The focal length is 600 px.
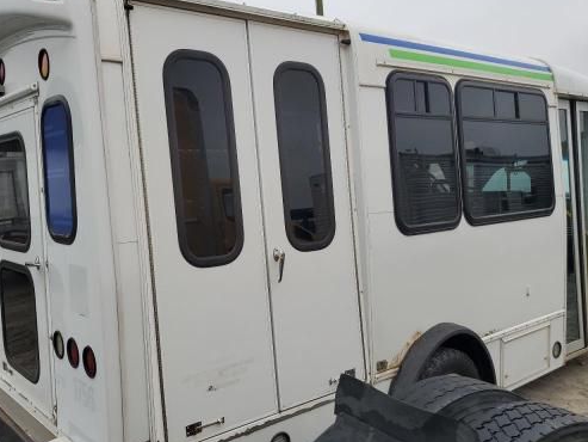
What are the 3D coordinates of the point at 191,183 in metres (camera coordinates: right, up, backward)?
(-0.46, 0.17, -2.72)

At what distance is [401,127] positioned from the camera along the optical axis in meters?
3.58

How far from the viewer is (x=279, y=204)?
9.86 feet

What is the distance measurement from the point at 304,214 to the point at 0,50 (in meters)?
1.87

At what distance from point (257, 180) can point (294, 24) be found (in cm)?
85

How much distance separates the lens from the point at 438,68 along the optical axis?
3.80 m

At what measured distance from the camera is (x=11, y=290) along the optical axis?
360cm

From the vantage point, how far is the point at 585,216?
17.4ft

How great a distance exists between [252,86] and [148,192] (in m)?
0.78

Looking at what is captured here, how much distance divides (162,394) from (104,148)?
107 cm

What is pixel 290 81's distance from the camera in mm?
3112

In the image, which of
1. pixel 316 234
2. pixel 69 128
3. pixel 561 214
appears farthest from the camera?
pixel 561 214

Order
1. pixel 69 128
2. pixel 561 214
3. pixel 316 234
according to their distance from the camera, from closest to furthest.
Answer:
pixel 69 128 < pixel 316 234 < pixel 561 214

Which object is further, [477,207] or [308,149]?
[477,207]

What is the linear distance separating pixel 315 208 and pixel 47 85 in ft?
4.67

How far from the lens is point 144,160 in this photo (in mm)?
2572

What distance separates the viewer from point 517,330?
4.36 m

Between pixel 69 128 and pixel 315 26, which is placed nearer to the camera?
pixel 69 128

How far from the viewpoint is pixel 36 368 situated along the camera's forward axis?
11.0 feet

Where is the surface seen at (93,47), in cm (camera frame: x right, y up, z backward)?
(-81, 70, -245)

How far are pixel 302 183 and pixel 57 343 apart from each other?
146 cm

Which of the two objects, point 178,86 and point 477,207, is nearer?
point 178,86

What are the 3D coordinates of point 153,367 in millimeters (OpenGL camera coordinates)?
(-601, -625, -2554)
